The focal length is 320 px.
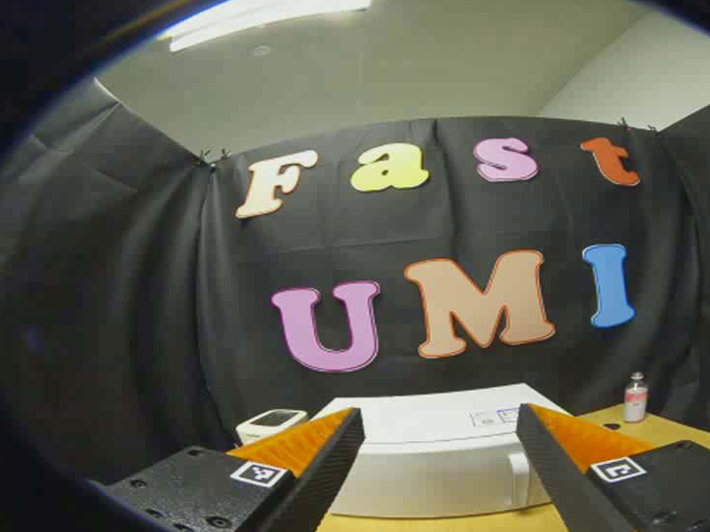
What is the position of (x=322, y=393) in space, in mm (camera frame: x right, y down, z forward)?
(-99, 361, 735)

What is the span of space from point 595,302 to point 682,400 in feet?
1.333

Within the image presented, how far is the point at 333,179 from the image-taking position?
2.702 feet

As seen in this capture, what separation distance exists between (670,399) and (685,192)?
67.8 cm

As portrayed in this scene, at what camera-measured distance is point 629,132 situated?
611 millimetres

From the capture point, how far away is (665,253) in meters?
0.489

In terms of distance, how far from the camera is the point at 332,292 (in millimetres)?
766

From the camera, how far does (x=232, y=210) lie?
0.882 metres

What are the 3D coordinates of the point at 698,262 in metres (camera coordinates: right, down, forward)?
(0.853, -0.045, 0.423)

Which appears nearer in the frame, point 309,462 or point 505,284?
point 309,462

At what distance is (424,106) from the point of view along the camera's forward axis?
1201 millimetres

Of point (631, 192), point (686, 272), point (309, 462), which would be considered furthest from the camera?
point (631, 192)

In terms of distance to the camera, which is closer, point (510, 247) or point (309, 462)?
point (309, 462)

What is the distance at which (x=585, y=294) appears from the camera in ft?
2.019

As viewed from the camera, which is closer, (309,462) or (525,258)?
(309,462)

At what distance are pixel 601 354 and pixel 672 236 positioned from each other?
42.1cm

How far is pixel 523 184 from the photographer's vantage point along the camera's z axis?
69.9 cm

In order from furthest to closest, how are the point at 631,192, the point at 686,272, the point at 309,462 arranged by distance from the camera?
1. the point at 631,192
2. the point at 686,272
3. the point at 309,462

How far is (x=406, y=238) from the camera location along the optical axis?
0.748 metres

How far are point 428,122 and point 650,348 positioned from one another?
91.5 cm

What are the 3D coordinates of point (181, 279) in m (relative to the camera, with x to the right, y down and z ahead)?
(-0.552, 0.030, 0.873)

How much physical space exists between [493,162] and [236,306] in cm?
82.4

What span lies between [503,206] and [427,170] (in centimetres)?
22.5
